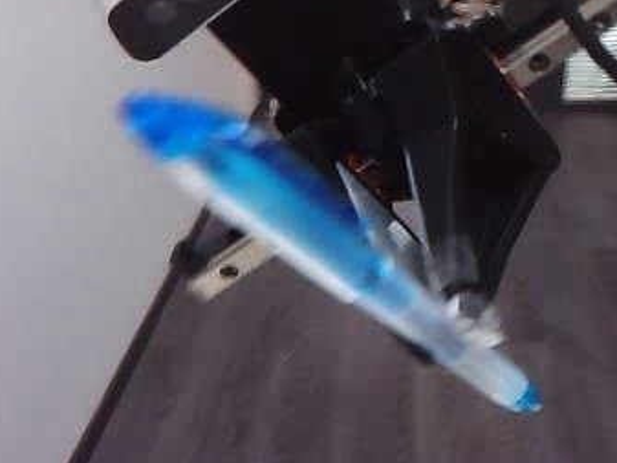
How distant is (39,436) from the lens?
153.9cm

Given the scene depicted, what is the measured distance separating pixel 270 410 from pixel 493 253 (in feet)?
5.874

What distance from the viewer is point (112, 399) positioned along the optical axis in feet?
6.370

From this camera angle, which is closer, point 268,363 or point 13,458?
point 13,458

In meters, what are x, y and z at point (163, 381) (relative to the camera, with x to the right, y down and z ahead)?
(-0.343, 0.358, 2.056)

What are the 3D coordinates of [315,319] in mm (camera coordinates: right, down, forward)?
(21, 237, 2264)

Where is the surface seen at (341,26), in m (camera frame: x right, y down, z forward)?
(0.010, -0.061, 0.243)

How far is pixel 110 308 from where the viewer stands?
1.892m

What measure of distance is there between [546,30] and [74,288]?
5.100ft

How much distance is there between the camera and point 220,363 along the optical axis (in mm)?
2114

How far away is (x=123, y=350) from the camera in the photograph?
199.5cm

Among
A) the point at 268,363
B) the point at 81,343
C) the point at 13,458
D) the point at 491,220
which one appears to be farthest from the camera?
the point at 268,363

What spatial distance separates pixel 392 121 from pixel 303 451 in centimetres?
164.8

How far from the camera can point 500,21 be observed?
9.28 inches

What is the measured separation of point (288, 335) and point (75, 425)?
2.099 ft

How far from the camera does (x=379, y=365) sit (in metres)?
2.059

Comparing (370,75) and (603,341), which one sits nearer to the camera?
(370,75)

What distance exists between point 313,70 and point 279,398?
1.771 metres

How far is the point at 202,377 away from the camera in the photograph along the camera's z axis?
206.2 cm

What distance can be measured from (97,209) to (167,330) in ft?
1.814

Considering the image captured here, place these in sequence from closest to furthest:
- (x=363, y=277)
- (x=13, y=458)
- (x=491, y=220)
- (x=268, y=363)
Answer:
(x=363, y=277) → (x=491, y=220) → (x=13, y=458) → (x=268, y=363)

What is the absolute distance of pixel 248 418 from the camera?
75.27 inches

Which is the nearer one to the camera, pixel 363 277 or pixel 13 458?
pixel 363 277
